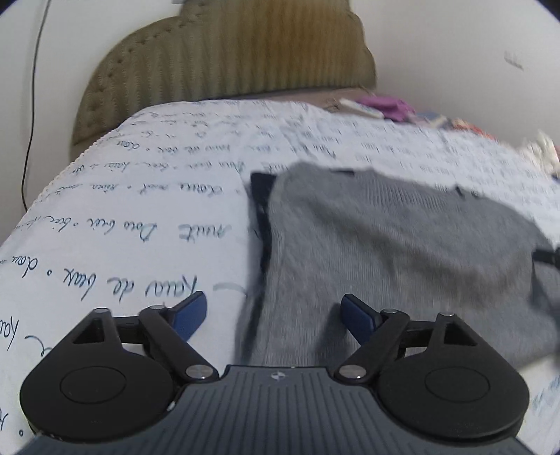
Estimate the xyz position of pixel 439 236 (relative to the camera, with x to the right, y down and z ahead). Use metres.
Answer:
(0.153, 0.001, 0.213)

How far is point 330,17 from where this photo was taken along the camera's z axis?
3.382ft

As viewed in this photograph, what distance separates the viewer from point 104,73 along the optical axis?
0.49 m

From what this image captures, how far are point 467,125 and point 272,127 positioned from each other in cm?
125.7

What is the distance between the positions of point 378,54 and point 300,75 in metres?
1.17

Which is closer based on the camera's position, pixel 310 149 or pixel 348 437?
pixel 348 437

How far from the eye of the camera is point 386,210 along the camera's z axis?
0.791 ft

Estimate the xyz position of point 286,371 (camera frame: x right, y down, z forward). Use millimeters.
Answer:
(3, 37, 64)

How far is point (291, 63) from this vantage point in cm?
101.6

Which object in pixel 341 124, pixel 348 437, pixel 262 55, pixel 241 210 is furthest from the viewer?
pixel 262 55

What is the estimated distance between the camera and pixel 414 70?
1558mm

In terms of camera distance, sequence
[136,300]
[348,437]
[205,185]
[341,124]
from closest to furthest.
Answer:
[348,437] < [136,300] < [205,185] < [341,124]

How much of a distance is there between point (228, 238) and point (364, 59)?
75.91 inches

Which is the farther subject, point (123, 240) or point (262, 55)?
point (262, 55)

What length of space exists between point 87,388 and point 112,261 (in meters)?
0.16

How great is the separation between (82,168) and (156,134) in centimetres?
15.2

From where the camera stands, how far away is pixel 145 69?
22.70 inches

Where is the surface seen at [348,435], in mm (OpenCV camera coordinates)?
(15, 41, 41)

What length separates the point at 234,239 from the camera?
21.3cm

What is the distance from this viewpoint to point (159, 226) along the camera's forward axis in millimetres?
215

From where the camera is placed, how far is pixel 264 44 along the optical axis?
2.775 ft

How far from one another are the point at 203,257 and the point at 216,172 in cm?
14.5

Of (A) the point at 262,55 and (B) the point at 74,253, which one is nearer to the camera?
(B) the point at 74,253
